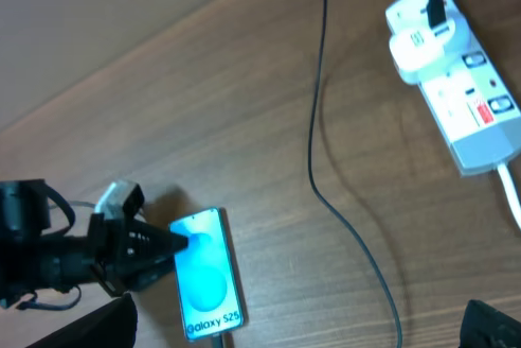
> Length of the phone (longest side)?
Approximately 144 millimetres.
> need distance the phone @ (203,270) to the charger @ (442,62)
That's roughly 339 millimetres.
